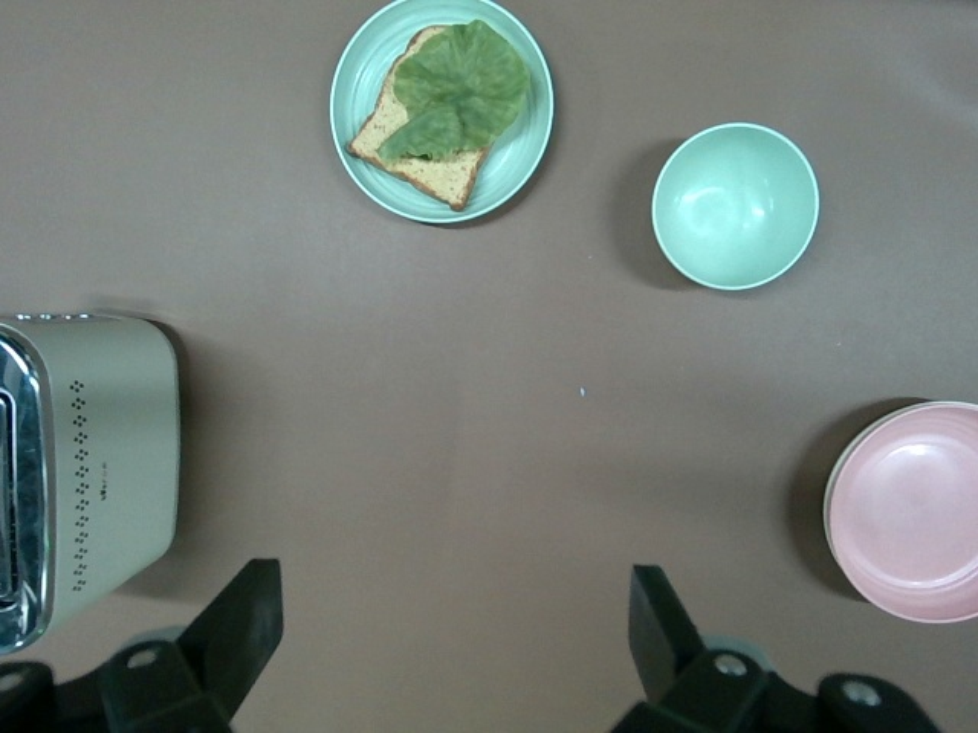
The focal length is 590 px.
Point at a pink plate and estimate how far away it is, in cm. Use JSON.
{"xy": [909, 512], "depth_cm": 53.2}
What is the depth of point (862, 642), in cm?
56.5
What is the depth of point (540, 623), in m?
0.586
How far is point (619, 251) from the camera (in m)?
0.542
